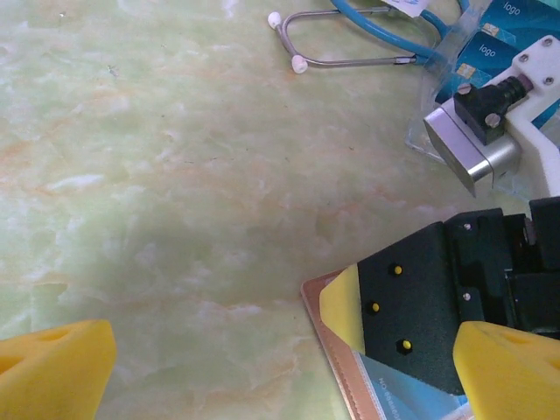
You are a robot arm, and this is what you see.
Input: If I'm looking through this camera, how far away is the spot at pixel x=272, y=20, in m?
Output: Its depth is about 0.291 m.
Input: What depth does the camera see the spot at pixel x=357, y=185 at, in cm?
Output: Depth: 24.9 cm.
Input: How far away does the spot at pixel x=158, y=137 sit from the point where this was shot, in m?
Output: I'd say 0.227 m.
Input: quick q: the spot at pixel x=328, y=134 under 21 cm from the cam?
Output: No.
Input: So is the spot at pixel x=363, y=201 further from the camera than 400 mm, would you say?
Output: No.
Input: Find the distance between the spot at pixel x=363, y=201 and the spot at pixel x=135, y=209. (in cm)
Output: Roughly 15.1 cm.
